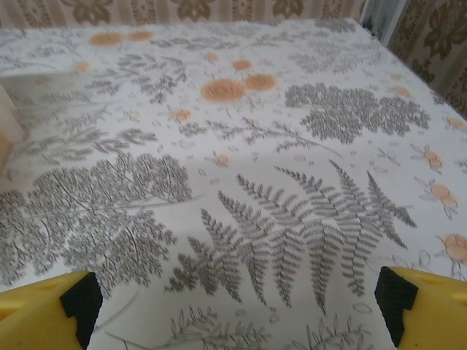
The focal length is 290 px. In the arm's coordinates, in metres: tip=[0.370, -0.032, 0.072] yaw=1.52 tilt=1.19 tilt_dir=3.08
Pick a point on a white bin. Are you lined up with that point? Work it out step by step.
White bin: pixel (7, 120)
Spot straight below the gripper: (236, 333)
Gap right in the image: about -0.162 m
Gap up in the image: about 0.131 m
Image right, in the arm's axes = (cos(yaw), sin(yaw)) = (cos(1.52), sin(1.52)) = (0.051, 0.999)
Image up, in the arm's axes = (-sin(yaw), cos(yaw)) = (-0.999, 0.051)
Move = gap right * image right + gap up * image up = -0.162 * (0.051, 0.999) + 0.131 * (-0.999, 0.051) = (-0.139, -0.155) m
New position = tip + move = (0.370, -0.032) + (-0.139, -0.155) = (0.231, -0.187) m
Distance to move = sqrt((-0.139)^2 + (-0.155)^2) = 0.208 m
Lined up (within 0.02 m)? 0.208 >= 0.02, so no
